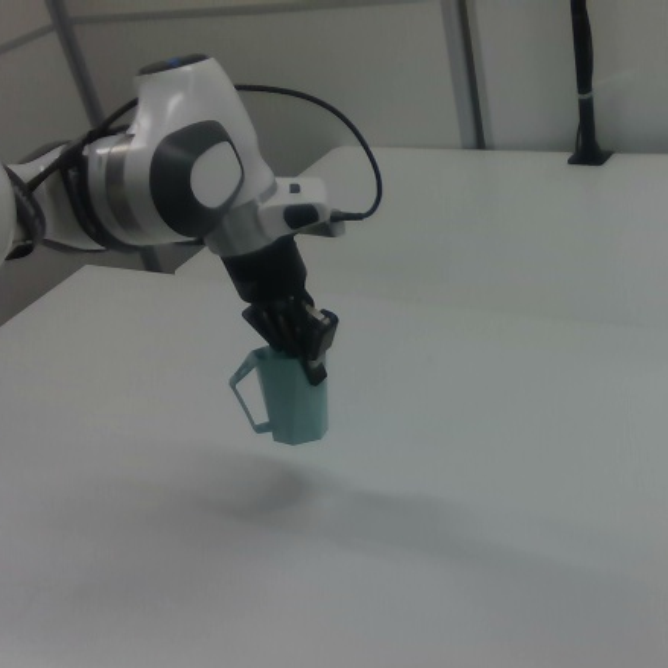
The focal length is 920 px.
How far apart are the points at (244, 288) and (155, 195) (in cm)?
18.3
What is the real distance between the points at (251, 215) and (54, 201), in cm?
17.1
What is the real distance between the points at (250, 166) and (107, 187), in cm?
14.0
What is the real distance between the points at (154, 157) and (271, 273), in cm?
18.6
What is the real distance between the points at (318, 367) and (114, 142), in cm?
32.2
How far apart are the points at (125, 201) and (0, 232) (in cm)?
17.3
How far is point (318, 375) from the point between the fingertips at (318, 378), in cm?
2.0
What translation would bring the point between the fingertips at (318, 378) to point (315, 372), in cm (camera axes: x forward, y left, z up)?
-1.9, 0.1, 0.7
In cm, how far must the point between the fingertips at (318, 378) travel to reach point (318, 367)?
2.6
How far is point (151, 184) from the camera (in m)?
0.748
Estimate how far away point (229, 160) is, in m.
0.802
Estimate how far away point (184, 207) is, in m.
0.764
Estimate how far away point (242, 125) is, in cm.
84.1
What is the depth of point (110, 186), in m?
0.762
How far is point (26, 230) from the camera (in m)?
0.760
